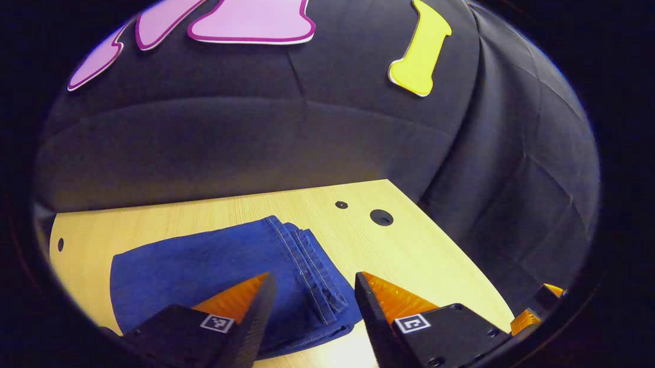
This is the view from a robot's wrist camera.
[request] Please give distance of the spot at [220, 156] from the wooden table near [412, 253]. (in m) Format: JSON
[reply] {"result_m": 0.425}
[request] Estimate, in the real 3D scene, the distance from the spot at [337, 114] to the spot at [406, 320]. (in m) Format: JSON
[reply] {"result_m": 0.327}
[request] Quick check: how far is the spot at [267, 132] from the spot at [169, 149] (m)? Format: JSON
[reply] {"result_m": 0.168}
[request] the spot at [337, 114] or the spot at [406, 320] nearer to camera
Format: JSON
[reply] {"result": "spot at [406, 320]"}
